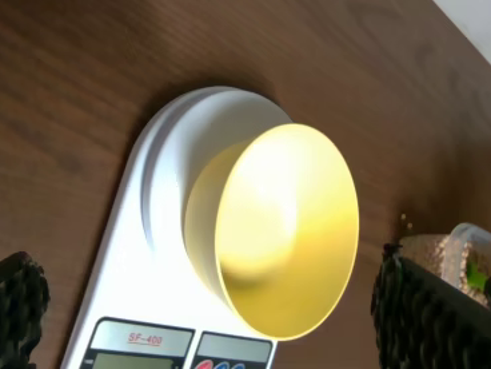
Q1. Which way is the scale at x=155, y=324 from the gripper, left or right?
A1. The scale at x=155, y=324? left.

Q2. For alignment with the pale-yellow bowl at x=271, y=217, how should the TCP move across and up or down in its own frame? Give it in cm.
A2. The gripper should go 4.0 cm to the right and 11.2 cm down.

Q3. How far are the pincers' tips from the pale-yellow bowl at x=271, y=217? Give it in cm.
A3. approx 20.7 cm

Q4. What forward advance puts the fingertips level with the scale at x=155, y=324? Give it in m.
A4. Looks like 0.106 m.

